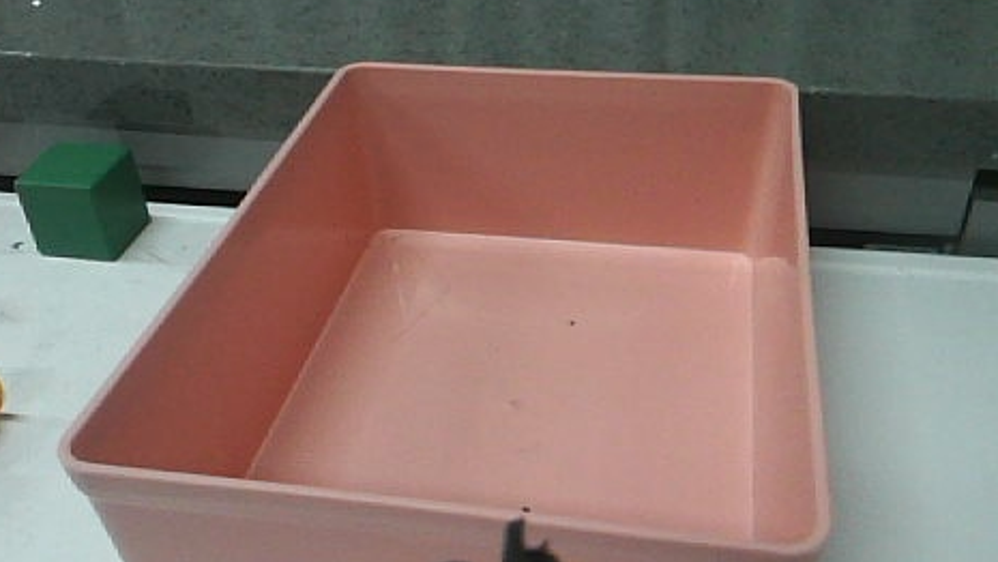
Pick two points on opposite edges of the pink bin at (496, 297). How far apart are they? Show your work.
Real span ≈ 23.9 cm
Edge pixels: (113, 378), (818, 404)
Span in the image = √((818 − 113)² + (404 − 378)²) = 705 px
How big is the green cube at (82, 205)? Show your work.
Real span ≈ 6.5 cm
Edge pixels: (82, 144), (82, 256)
Span in the image = 256 − 144 = 112 px
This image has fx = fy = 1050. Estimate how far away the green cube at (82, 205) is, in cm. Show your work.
Distance = focal length × real span / span in the image = 1050 × 6.5 / 112 = 60.9 cm
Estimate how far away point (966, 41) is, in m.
0.581
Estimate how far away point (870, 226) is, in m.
0.602
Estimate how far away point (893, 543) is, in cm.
42.9
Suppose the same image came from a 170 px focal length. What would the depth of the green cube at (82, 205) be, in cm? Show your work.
Distance = focal length × real span / span in the image = 170 × 6.5 / 112 = 9.9 cm
